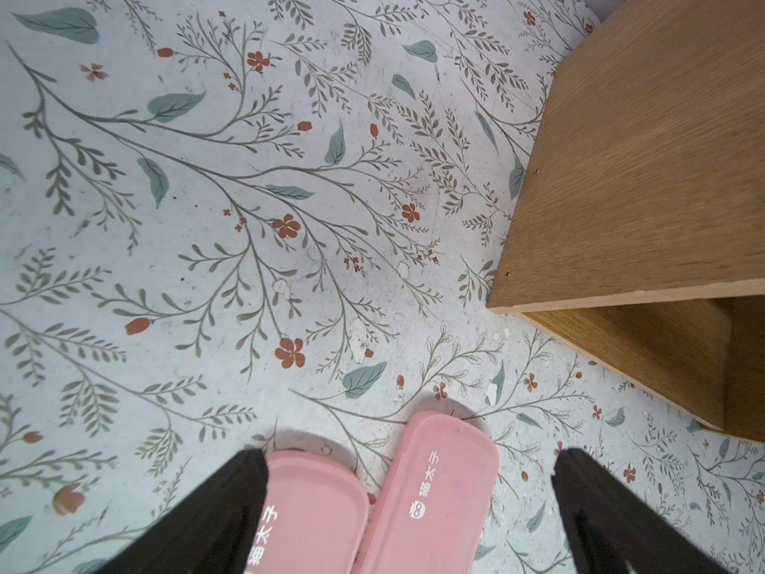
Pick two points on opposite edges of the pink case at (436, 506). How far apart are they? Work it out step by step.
Actual size ≈ 7.3 cm
Endpoints: (383, 488), (483, 523)
Apparent size = √((483 − 383)² + (523 − 488)²) = 106 px
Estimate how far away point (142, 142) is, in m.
0.18
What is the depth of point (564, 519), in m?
0.09
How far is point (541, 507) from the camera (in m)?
0.25
